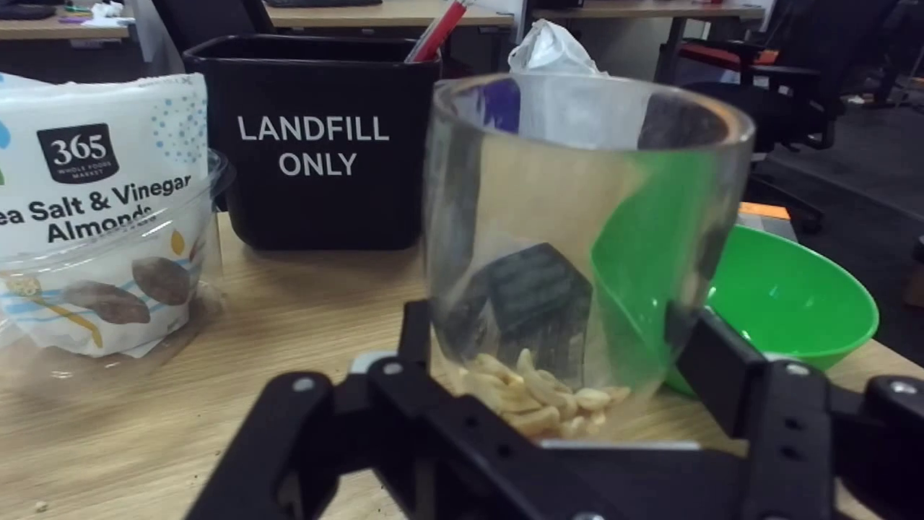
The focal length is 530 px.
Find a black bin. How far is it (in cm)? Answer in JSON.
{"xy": [317, 202], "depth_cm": 43.4}
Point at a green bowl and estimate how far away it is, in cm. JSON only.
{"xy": [800, 296], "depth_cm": 34.5}
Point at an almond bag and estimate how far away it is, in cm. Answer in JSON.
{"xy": [101, 180], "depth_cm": 29.7}
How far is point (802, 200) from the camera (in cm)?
266.4
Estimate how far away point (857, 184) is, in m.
2.908
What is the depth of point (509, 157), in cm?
10.5
